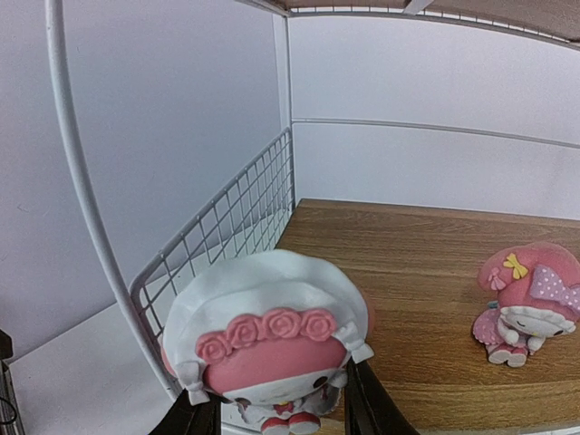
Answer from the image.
Operator: how far away is pixel (x=152, y=149) from the camera in this shot
[millimeters] Return JSON.
Robot: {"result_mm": 506}
Operator: If I'm looking through this camera, how far away is pixel (x=417, y=39)? [millimeters] Return JSON.
Robot: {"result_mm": 431}
Operator: Based on this photo, what's the distance between pixel (x=417, y=39) and pixel (x=213, y=414)? [millimeters] Return JSON.
Robot: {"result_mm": 559}
Operator: What's the z-distance of pixel (x=548, y=126) from the camera? [millimeters] Return JSON.
Robot: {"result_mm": 348}
Operator: Tell me the distance from the camera to pixel (x=213, y=414). [millimeters] Return JSON.
Robot: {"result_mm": 77}
Operator: Which of these is closer to the viewer: pixel (x=155, y=54) or pixel (x=315, y=345)? Return JSON.
Robot: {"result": "pixel (x=315, y=345)"}
